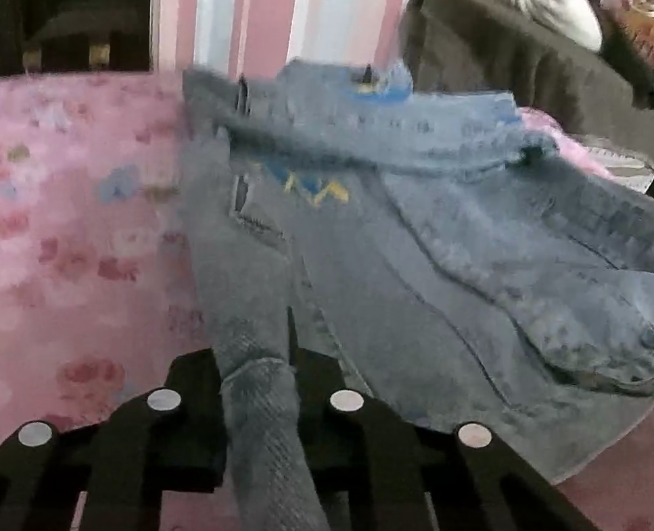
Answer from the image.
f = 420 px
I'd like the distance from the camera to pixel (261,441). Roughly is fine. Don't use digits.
eight centimetres
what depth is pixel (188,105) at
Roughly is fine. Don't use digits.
thirty-nine centimetres
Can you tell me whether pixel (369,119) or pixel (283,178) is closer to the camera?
pixel (283,178)
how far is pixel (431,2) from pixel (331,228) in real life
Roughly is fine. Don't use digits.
eighty-eight centimetres
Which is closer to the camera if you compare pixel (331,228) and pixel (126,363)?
pixel (126,363)
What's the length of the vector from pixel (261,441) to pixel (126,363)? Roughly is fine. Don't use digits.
sixteen centimetres
